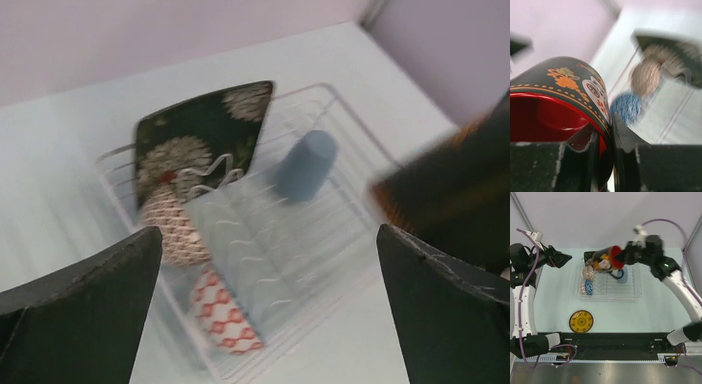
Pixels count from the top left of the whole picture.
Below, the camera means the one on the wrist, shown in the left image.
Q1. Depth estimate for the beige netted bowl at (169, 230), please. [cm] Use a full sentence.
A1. Measured from the camera, the beige netted bowl at (169, 230) is 42.5cm away.

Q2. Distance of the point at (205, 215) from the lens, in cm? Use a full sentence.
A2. In camera coordinates, the point at (205, 215) has a depth of 56.5cm.

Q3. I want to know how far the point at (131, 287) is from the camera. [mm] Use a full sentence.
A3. The estimated depth of the point at (131, 287) from the camera is 120mm.

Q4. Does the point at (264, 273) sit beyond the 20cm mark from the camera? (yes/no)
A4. yes

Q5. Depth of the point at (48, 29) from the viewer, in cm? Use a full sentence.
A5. The estimated depth of the point at (48, 29) from the camera is 50.5cm.

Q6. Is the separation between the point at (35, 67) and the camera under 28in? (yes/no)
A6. yes

